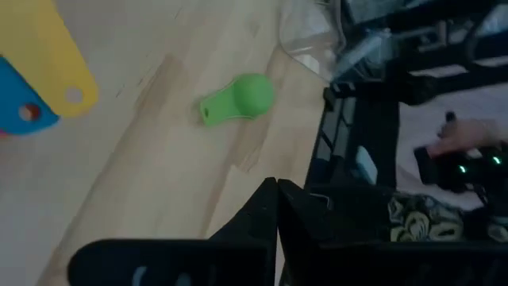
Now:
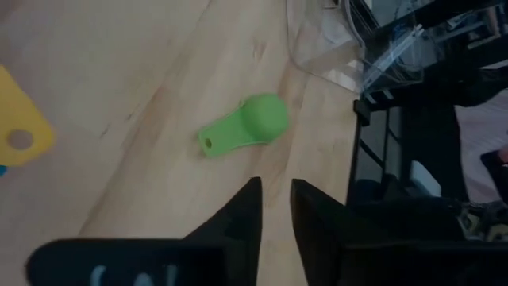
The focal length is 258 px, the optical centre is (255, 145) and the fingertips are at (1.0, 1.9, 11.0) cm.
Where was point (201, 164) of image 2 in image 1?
[198, 131]
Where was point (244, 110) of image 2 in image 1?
[237, 87]
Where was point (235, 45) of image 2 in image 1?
[233, 25]
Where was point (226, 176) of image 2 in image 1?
[217, 144]
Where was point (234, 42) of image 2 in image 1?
[233, 22]
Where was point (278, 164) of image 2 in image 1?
[258, 138]
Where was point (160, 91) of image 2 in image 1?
[168, 60]
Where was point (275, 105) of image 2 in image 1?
[264, 85]
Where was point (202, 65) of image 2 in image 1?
[204, 40]
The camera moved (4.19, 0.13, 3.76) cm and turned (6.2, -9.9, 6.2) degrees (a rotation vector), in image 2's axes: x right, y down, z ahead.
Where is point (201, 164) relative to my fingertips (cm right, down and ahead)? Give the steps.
Same point in image 1: (198, 131)
Lens distortion: small
Without the rotation = (198, 131) rotated by (-6.2, 9.9, -6.2) degrees = (244, 163)
Shift in x = 244 - 201 = 43 px
Pixels from centre = 244 - 255 = -11 px
Depth = (focal length * move right - pixels from centre * move ahead) / shift = (258 * 4.19 - (-11) * 3.76) / 43 = (1081.02 - (-41.36)) / 43 = 1122.38 / 43 = 26.1 cm
Right of the camera = (x - centre x) * depth / focal length = (201 - 255) * 26.1 / 258 = -5.5 cm
Down from the camera = (y - centre y) * depth / focal length = (164 - 145) * 26.1 / 258 = 1.9 cm
Offset = (right, down, depth) - fingertips = (-5.5, 1.9, 26.1) - (1.0, 1.9, 11.0) = (-6.5, 0.0, 15.1) cm
Between the fingers? no
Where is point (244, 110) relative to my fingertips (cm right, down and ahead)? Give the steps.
Same point in image 1: (237, 87)
Lens distortion: small
Without the rotation = (237, 87) rotated by (-6.2, 9.9, -6.2) degrees = (277, 116)
Shift in x = 277 - 244 = 33 px
Pixels from centre = 277 - 255 = 22 px
Depth = (focal length * move right - pixels from centre * move ahead) / shift = (258 * 4.19 - 22 * 3.76) / 33 = (1081.02 - 82.72) / 33 = 998.3 / 33 = 30.3 cm
Right of the camera = (x - centre x) * depth / focal length = (244 - 255) * 30.3 / 258 = -1.3 cm
Down from the camera = (y - centre y) * depth / focal length = (110 - 145) * 30.3 / 258 = -4.1 cm
Offset = (right, down, depth) - fingertips = (-1.3, -4.1, 30.3) - (1.0, 1.9, 11.0) = (-2.3, -6.0, 19.3) cm
Between the fingers? no
